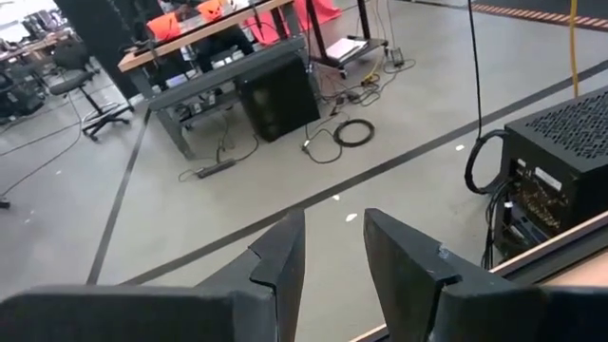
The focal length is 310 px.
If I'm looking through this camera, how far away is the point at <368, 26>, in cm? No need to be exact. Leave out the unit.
283

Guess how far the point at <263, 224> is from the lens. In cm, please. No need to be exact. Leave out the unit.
165

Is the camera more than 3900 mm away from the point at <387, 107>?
no

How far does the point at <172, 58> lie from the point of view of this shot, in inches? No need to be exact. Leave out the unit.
88

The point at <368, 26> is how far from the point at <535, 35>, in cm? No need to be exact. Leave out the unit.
131

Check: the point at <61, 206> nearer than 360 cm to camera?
yes

